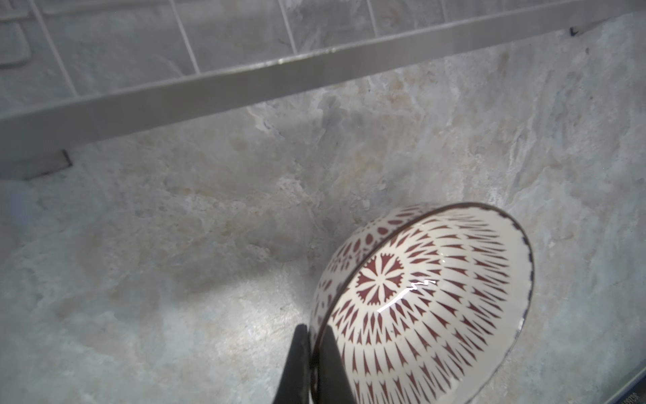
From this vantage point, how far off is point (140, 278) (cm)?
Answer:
12.0 centimetres
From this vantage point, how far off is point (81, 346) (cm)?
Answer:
11.5 centimetres
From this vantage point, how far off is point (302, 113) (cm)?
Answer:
13.6 centimetres
